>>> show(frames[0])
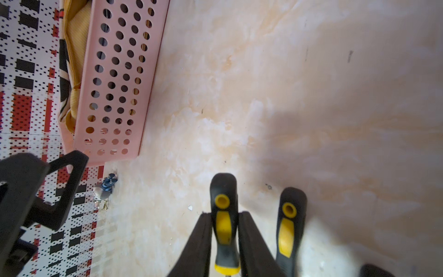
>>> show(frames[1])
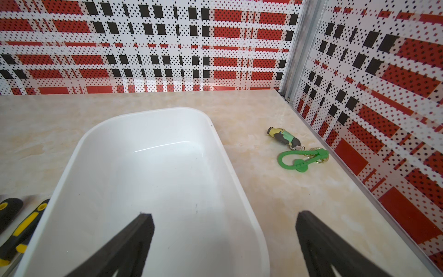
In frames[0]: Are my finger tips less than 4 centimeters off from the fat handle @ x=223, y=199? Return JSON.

{"value": true}

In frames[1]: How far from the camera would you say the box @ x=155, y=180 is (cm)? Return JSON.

{"value_cm": 23.2}

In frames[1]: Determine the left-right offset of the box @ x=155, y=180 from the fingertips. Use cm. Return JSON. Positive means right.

{"right_cm": -9.9}

